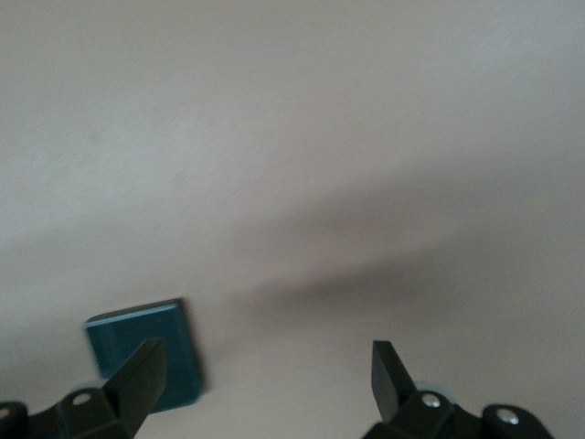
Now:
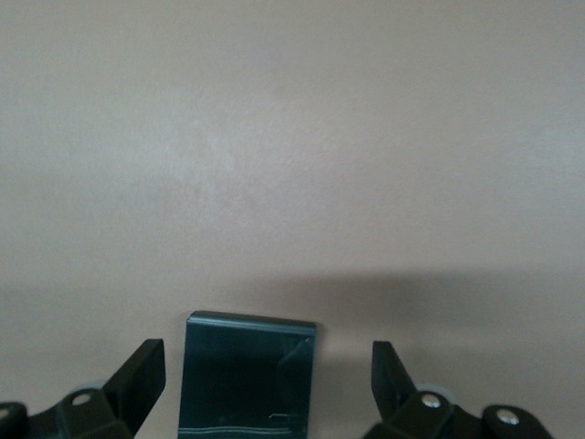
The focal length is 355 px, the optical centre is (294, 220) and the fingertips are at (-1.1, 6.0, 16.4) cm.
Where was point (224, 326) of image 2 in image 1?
[113, 322]
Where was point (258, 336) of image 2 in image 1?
[139, 322]
